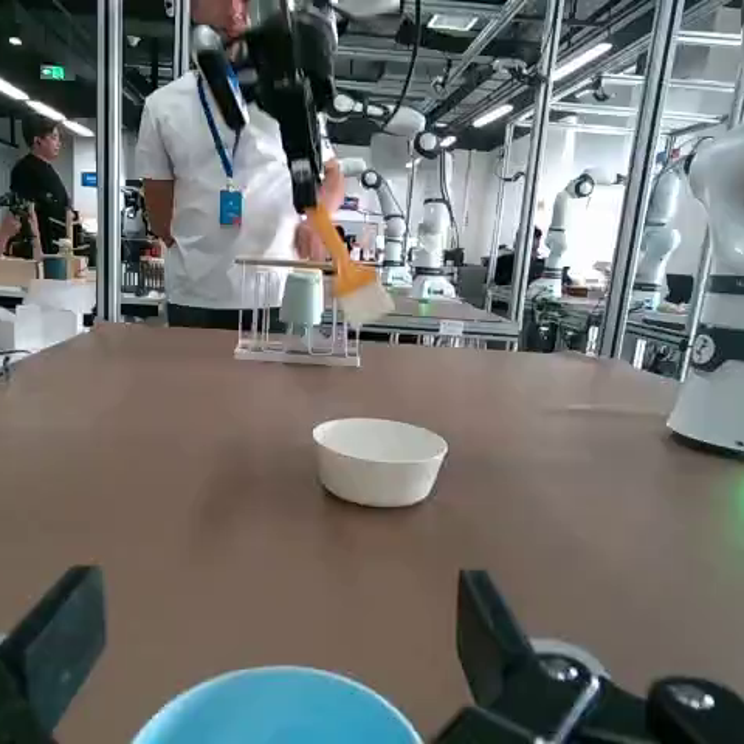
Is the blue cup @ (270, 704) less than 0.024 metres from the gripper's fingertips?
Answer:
No.
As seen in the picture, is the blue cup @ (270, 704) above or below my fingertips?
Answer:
Below.
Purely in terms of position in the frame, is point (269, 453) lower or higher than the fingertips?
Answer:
Higher.
